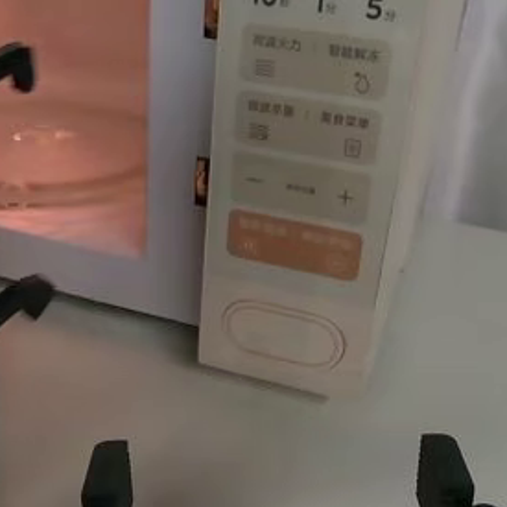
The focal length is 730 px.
Let me know the length of the button. (in centimetres) Round it. Answer in JSON. Answer: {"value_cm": 6}
Give the depth of the button relative to the camera. (in centimetres) Round it. Answer in JSON. Answer: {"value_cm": 33}
